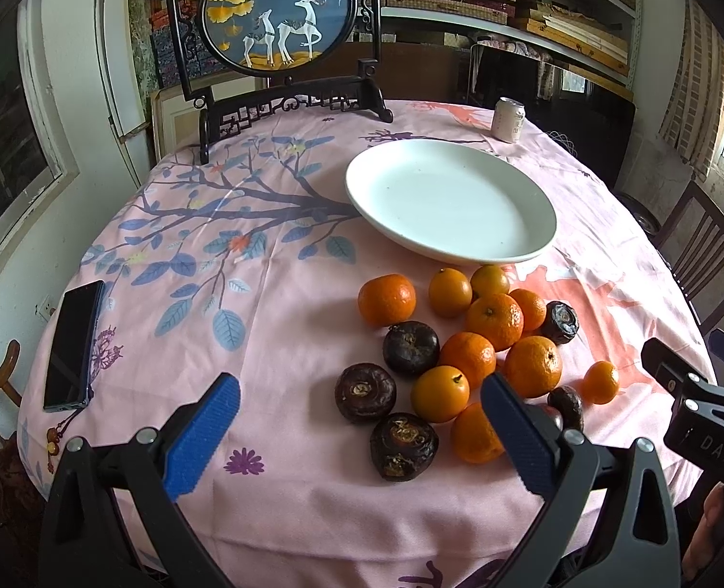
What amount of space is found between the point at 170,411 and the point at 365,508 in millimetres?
156

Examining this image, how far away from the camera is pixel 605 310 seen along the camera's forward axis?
0.235 m

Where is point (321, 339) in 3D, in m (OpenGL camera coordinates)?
(-0.031, -0.035, -0.224)

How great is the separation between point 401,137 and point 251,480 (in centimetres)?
52.5

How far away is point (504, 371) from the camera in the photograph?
0.190 meters

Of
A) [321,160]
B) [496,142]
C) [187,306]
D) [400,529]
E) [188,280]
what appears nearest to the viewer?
[400,529]

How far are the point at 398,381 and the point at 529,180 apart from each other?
324 millimetres

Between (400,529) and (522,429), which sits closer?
(522,429)

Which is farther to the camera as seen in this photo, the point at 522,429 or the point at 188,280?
the point at 188,280

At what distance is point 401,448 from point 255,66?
0.609 meters

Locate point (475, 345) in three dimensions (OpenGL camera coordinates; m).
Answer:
(0.074, -0.034, -0.182)

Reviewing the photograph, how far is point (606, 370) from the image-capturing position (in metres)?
0.169

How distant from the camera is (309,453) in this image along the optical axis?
0.552 feet

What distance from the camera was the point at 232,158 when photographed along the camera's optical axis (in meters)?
0.437

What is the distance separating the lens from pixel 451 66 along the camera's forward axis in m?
0.914

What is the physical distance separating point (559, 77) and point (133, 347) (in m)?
3.164

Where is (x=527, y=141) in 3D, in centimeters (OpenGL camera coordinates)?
(36.6, 33.6, -51.5)

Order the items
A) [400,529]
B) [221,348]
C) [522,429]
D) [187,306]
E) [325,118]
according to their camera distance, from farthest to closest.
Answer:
[325,118]
[187,306]
[221,348]
[400,529]
[522,429]

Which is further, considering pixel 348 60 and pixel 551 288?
pixel 348 60

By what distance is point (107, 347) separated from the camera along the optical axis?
20.6 cm

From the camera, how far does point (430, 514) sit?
0.436ft

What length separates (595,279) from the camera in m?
0.260

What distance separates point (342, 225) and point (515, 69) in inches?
114.09
